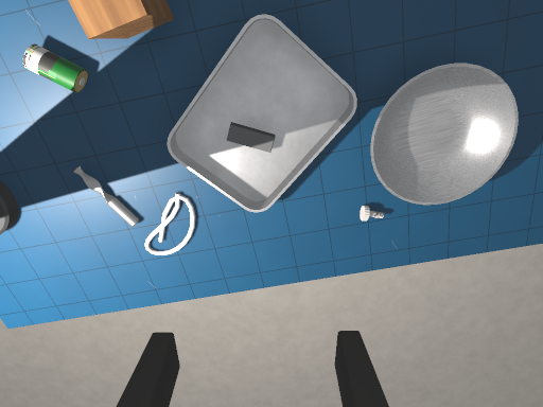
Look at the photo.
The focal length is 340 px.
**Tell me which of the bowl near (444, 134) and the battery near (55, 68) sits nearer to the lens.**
The battery.

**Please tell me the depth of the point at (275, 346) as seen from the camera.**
Approx. 159.4 cm.

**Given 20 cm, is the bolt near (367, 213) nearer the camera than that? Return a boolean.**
False

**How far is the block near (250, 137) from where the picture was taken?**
Approx. 37.4 cm.

